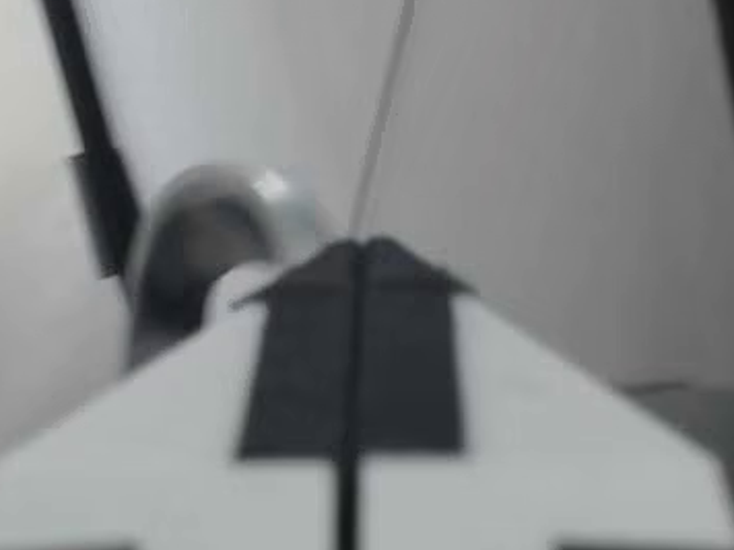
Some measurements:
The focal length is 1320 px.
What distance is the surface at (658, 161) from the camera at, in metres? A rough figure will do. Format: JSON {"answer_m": 0.41}
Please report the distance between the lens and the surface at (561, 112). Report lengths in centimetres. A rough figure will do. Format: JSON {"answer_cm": 44}
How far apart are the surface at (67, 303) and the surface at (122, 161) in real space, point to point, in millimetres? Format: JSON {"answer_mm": 122}
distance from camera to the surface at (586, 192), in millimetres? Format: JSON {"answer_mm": 440}
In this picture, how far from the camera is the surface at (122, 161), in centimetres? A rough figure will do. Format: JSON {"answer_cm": 76}
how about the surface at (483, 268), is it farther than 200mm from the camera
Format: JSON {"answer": true}
